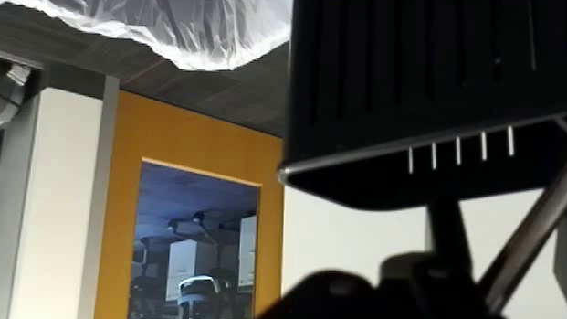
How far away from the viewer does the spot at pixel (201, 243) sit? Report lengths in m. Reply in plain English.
Estimated at 4.33 meters.
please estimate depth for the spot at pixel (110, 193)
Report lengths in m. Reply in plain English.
Looks like 2.70 meters.
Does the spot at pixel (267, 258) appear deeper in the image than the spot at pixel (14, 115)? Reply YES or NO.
YES
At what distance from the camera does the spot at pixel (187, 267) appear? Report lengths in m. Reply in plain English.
Roughly 4.27 meters from the viewpoint.
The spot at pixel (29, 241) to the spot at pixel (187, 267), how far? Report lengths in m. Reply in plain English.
Roughly 1.91 meters in a straight line.
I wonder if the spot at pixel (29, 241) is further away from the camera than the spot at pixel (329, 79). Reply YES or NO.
YES
